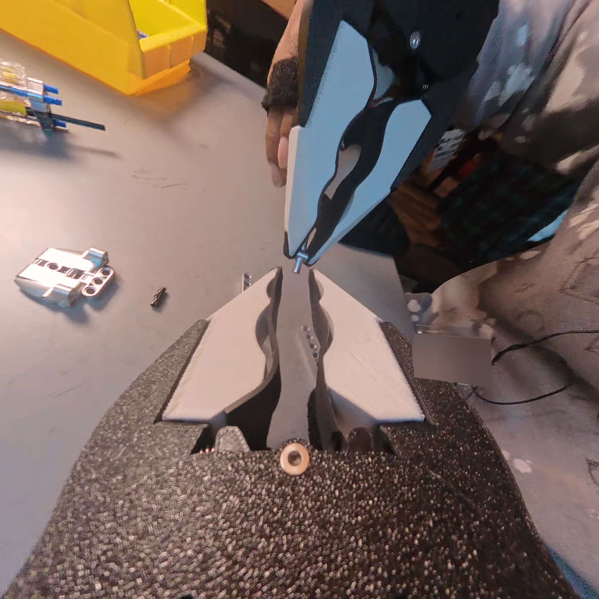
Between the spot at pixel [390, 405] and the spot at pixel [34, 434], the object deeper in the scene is the spot at pixel [34, 434].
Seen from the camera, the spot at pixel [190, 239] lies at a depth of 0.220 metres.
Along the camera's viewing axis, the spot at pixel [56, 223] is 0.174 metres out.
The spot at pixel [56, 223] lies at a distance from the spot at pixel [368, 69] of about 0.215 metres.
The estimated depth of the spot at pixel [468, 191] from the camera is 1.426 metres.
